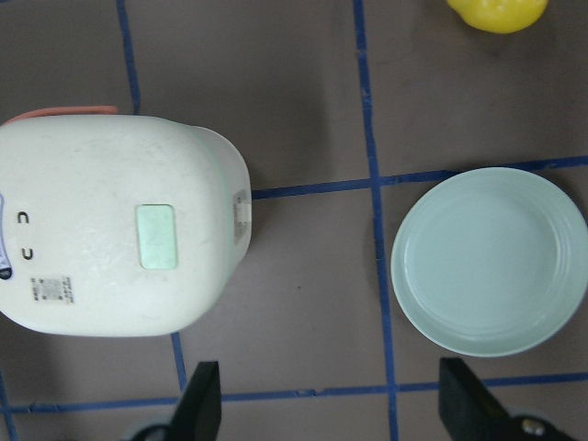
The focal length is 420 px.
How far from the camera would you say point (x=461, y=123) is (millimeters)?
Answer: 440 millimeters.
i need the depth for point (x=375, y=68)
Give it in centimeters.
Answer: 43.7 centimeters.
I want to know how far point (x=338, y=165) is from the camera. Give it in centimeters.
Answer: 45.7 centimeters.
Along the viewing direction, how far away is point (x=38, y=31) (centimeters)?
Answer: 45.5 centimeters.
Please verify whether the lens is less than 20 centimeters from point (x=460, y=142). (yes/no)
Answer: No.
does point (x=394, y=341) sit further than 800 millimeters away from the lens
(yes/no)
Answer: No.
